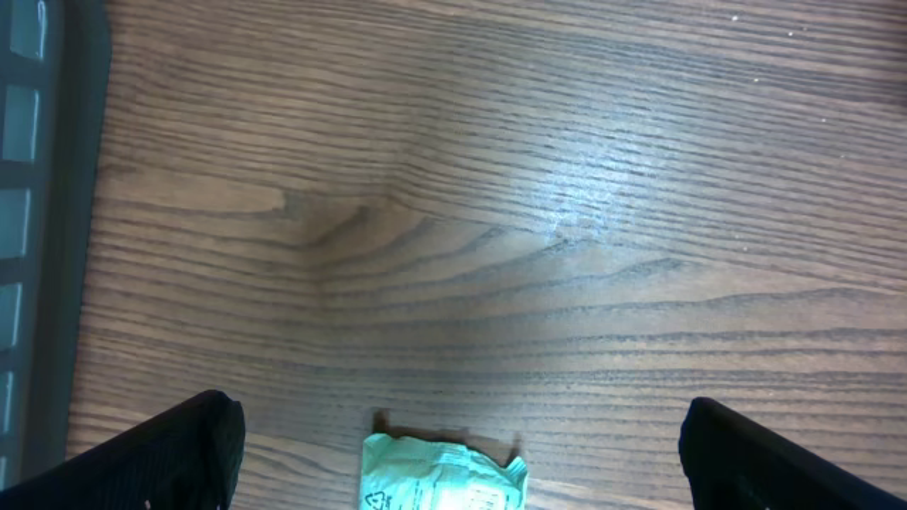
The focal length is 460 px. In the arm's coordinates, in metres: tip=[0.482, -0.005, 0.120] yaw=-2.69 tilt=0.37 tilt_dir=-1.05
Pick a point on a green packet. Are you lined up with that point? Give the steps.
Green packet: at (423, 475)
Spot straight below the gripper: (459, 303)
Offset right in the image ≈ -0.016 m
Offset up in the image ≈ -0.077 m
Image right, in the arm's axes = (cos(yaw), sin(yaw)) = (cos(-2.69), sin(-2.69)) = (-0.900, -0.436)
Image up, in the arm's axes = (-sin(yaw), cos(yaw)) = (0.436, -0.900)
Move = offset right * image right + offset up * image up = -0.016 * (-0.900, -0.436) + (-0.077) * (0.436, -0.900) = (-0.019, 0.076) m
New position = tip + move = (0.482, -0.005) + (-0.019, 0.076) = (0.463, 0.071) m
Length of the move = sqrt((-0.019)^2 + 0.076^2) = 0.078 m
Lined up (within 0.02 m)? 0.078 >= 0.02, so no
